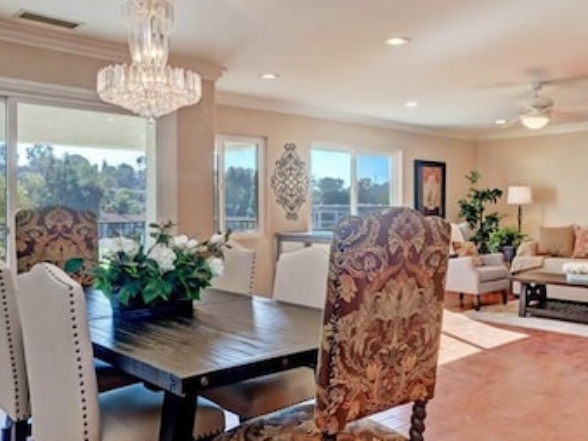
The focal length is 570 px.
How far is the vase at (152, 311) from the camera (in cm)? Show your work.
Opposite edges: (111, 311), (194, 309)
Actual size ≈ 33.7 cm
Size in pixels = sqrt((194 - 111)^2 + (311 - 309)^2) = 83 px
Distance from the camera = focal length * actual size / size in pixels = 570 * 33.7 / 83 = 231.4 cm
